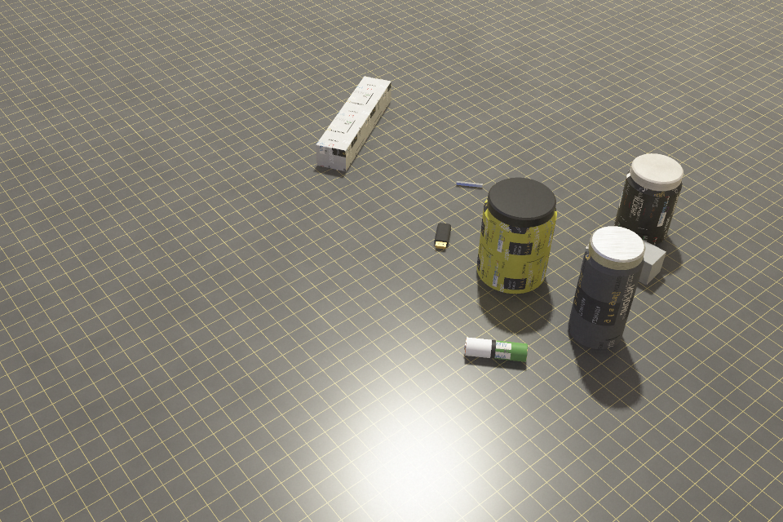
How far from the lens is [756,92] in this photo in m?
1.412

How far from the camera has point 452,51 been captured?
1498 millimetres

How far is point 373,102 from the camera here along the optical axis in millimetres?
1301

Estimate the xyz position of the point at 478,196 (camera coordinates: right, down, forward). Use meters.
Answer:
(0.123, -0.091, 1.192)

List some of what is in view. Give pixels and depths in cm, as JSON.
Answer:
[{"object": "battery", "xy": [496, 349], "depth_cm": 95.7}, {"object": "jar", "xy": [650, 196], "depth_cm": 105.8}]

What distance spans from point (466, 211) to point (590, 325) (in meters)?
0.282

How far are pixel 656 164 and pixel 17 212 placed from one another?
2.801 ft

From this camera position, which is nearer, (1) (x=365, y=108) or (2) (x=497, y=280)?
(2) (x=497, y=280)

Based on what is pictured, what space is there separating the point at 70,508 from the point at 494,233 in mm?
542

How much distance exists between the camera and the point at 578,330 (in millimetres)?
974

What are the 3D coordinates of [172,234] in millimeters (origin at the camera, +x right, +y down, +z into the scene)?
(-292, -35, 1122)

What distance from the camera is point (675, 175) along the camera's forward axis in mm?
1055

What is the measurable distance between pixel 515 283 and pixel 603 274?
14.9 cm

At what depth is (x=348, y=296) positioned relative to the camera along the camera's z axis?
1042 mm

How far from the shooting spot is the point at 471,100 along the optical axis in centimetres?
137.9

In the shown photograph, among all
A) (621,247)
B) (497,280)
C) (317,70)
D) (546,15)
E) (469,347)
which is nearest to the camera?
(621,247)

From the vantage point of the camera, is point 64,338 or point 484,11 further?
point 484,11

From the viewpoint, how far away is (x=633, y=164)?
42.22 inches
